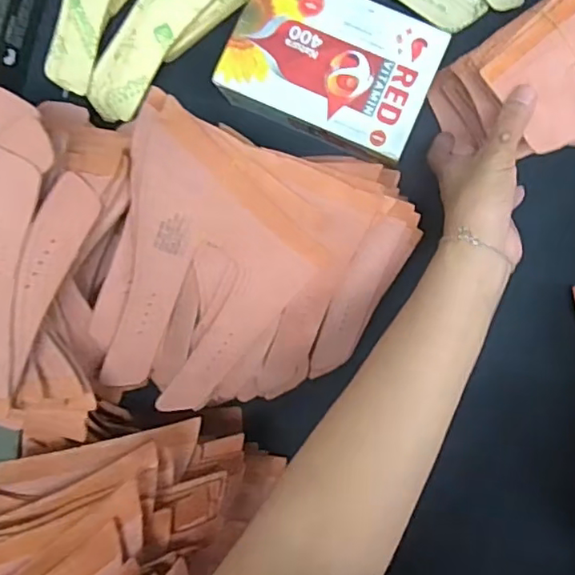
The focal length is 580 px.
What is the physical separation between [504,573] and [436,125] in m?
0.395

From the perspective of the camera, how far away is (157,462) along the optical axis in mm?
376

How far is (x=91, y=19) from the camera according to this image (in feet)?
1.626

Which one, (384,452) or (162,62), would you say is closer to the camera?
(384,452)

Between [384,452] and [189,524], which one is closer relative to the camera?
[384,452]

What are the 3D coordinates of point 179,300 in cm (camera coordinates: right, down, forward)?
(-7.0, 0.6, 40.0)

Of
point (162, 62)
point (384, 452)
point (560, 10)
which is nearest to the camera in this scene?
point (384, 452)

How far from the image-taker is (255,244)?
37.5 cm

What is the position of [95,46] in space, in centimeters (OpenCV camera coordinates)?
(-16.3, -20.9, 49.9)

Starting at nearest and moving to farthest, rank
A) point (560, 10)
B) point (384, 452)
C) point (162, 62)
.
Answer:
point (384, 452) → point (560, 10) → point (162, 62)

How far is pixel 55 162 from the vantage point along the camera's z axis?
361 mm

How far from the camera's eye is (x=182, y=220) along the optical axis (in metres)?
0.379

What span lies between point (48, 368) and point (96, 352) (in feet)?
0.133

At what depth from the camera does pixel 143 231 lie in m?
0.385

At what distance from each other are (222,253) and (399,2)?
27.6 cm

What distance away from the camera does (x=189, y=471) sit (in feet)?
1.369

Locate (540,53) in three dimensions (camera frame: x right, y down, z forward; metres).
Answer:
(0.179, -0.166, 0.376)

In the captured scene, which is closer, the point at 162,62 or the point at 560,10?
the point at 560,10

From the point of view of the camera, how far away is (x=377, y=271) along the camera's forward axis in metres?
0.419

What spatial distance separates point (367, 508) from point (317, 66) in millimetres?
308

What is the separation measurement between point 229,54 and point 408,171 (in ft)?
0.587

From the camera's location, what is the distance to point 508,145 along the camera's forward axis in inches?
14.33

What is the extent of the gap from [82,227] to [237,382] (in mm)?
153
